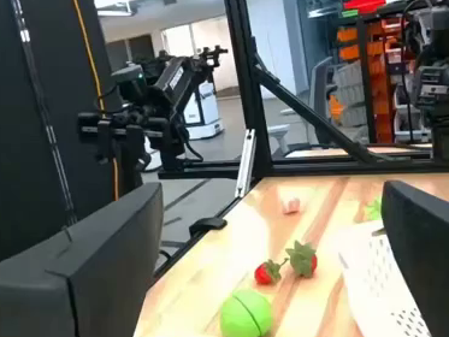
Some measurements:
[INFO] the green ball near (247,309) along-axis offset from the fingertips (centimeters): 18.3
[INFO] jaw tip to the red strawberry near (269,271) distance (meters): 0.375
